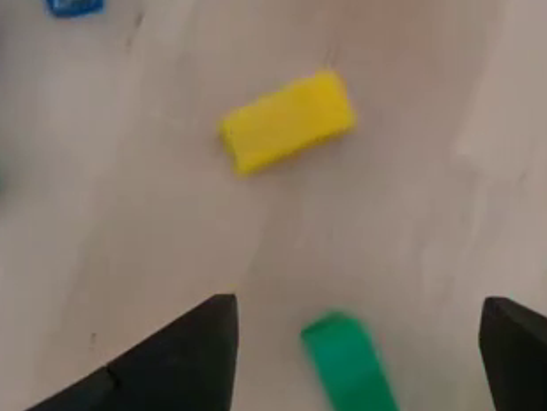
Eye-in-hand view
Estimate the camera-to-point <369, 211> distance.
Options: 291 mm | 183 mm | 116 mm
183 mm
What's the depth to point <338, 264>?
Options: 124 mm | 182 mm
182 mm
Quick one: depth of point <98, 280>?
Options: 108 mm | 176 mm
176 mm
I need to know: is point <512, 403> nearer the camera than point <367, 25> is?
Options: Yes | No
Yes
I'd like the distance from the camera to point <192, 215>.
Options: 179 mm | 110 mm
179 mm
